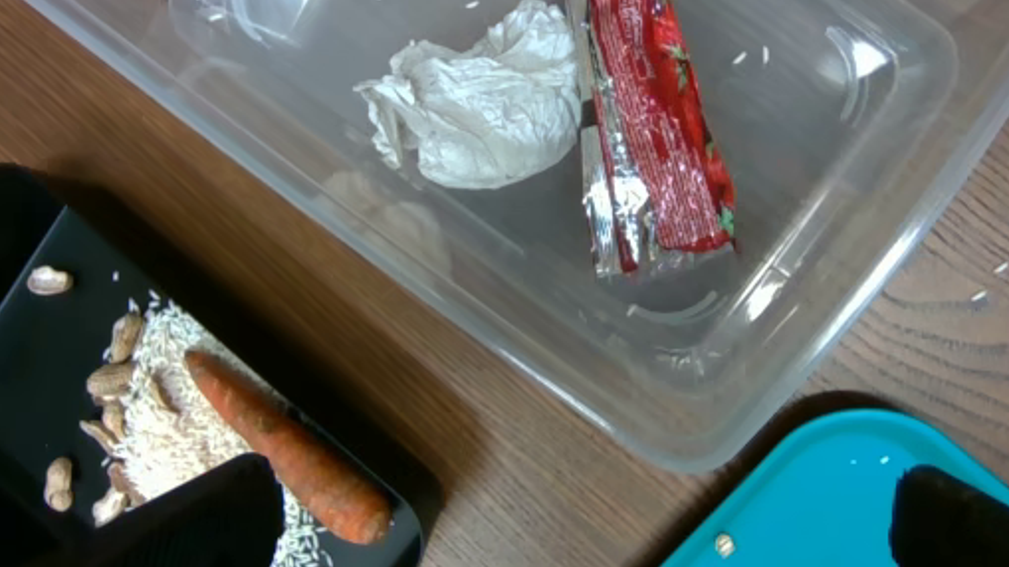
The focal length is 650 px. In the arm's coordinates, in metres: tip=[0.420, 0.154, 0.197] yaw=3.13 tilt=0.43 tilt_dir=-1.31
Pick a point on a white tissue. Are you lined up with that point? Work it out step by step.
White tissue: pixel (478, 106)
Spot straight below the gripper: (639, 321)
Error right in the picture ~ -0.061 m
Error up in the picture ~ 0.087 m
Picture right, in the arm's axes = (cos(yaw), sin(yaw)) = (cos(3.13), sin(3.13)) = (-1.000, 0.012)
Picture up, in the arm's axes = (-sin(yaw), cos(yaw)) = (-0.012, -1.000)
Move = error right * picture right + error up * picture up = -0.061 * (-1.000, 0.012) + 0.087 * (-0.012, -1.000) = (0.060, -0.088) m
Target = tip + move = (0.420, 0.154) + (0.060, -0.088) = (0.480, 0.066) m
Distance to move = sqrt(0.060**2 + (-0.088)**2) = 0.107 m
Lined up (within 0.02 m)? 0.107 >= 0.02, so no
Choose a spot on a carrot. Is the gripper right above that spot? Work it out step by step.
Carrot: pixel (345, 502)
Spot straight below the gripper: (639, 321)
Error right in the picture ~ -0.129 m
Error up in the picture ~ -0.083 m
Picture right, in the arm's axes = (cos(yaw), sin(yaw)) = (cos(3.13), sin(3.13)) = (-1.000, 0.012)
Picture up, in the arm's axes = (-sin(yaw), cos(yaw)) = (-0.012, -1.000)
Move = error right * picture right + error up * picture up = -0.129 * (-1.000, 0.012) + (-0.083) * (-0.012, -1.000) = (0.130, 0.081) m
Target = tip + move = (0.420, 0.154) + (0.130, 0.081) = (0.550, 0.235) m
Distance to move = sqrt(0.130**2 + 0.081**2) = 0.153 m
Lined up (within 0.02 m)? 0.153 >= 0.02, so no
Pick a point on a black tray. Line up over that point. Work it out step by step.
Black tray: pixel (28, 340)
Spot straight below the gripper: (639, 321)
Error right in the picture ~ -0.319 m
Error up in the picture ~ -0.020 m
Picture right, in the arm's axes = (cos(yaw), sin(yaw)) = (cos(3.13), sin(3.13)) = (-1.000, 0.012)
Picture up, in the arm's axes = (-sin(yaw), cos(yaw)) = (-0.012, -1.000)
Move = error right * picture right + error up * picture up = -0.319 * (-1.000, 0.012) + (-0.020) * (-0.012, -1.000) = (0.319, 0.016) m
Target = tip + move = (0.420, 0.154) + (0.319, 0.016) = (0.739, 0.170) m
Distance to move = sqrt(0.319**2 + 0.016**2) = 0.319 m
Already lined up (within 0.02 m)? 0.319 >= 0.02, so no
